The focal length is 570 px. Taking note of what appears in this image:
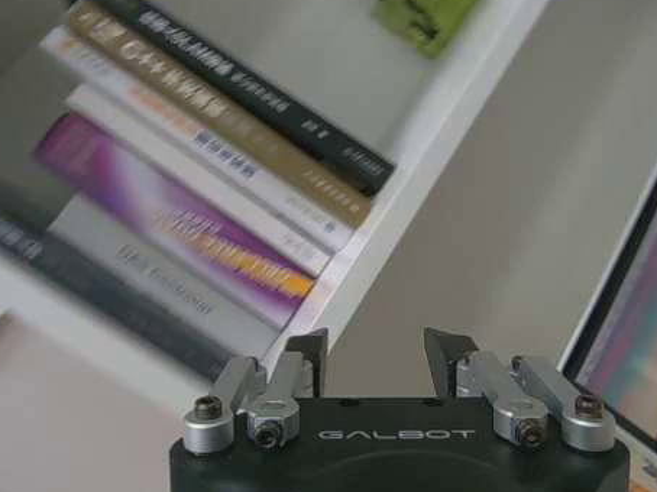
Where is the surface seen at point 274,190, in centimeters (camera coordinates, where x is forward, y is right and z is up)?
(39.7, -3.7, 3.9)

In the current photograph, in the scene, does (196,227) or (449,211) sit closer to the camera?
(196,227)

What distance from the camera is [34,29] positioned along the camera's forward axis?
0.525 meters

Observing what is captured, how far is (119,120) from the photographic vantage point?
0.388 m

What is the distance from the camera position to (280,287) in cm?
40.8

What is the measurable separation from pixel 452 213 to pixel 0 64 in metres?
0.470

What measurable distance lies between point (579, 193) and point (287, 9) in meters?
0.404

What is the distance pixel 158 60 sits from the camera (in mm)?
377

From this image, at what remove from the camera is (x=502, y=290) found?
0.639m

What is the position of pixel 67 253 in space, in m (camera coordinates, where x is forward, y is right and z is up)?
(0.377, -0.170, -0.005)

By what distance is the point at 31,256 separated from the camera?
359mm

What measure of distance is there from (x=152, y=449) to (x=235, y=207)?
281 mm

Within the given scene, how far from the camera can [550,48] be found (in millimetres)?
678

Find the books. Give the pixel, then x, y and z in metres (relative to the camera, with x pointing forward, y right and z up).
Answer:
(188,194), at (0.399, -0.097, 0.036)

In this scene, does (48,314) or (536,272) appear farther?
(536,272)

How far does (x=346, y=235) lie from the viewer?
400 mm

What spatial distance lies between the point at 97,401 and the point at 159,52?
33.3 cm
